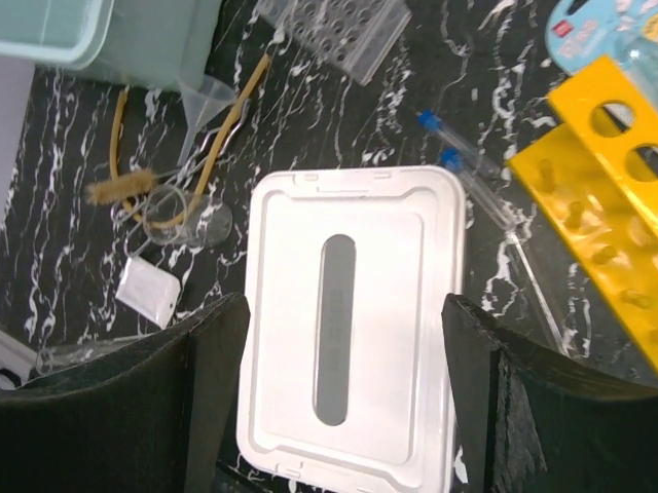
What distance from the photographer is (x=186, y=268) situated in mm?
513

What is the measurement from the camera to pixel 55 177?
64.1 cm

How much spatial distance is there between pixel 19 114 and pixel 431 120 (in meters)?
0.67

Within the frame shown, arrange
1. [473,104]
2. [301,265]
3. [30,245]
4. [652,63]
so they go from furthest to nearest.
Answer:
[30,245], [301,265], [473,104], [652,63]

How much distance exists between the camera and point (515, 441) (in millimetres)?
77

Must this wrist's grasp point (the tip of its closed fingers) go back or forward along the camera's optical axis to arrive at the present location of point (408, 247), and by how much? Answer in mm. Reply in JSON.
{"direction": "forward", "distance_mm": 224}

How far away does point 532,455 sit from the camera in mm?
69

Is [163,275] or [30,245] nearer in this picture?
[163,275]

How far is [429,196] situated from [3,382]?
0.67m

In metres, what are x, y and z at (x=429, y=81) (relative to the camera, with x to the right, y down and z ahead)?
(0.089, -0.146, 0.388)

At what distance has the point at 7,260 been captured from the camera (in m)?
0.69

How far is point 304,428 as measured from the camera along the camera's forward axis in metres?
0.41

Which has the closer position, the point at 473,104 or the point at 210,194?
the point at 473,104

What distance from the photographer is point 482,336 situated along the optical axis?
98mm

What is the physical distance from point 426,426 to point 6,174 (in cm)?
72.5

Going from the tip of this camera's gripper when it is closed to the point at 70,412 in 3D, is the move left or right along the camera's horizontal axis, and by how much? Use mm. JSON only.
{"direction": "left", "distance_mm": 39}

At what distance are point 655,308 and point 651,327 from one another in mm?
13

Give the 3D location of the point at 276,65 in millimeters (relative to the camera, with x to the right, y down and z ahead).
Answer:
(-54, -189, 470)

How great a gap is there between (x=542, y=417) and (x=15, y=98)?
851mm

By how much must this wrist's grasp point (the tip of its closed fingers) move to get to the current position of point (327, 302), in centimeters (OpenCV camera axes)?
(-0.5, 3.2, 25.6)

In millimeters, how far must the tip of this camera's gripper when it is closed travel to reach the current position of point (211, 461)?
60

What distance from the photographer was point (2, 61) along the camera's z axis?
0.69 m

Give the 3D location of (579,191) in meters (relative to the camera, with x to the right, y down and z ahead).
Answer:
(0.183, -0.040, 0.311)

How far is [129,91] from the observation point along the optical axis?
57.9 cm

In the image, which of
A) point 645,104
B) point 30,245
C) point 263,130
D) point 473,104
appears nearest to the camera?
point 645,104

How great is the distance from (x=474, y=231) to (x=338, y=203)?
124 millimetres

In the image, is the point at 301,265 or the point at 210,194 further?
the point at 210,194
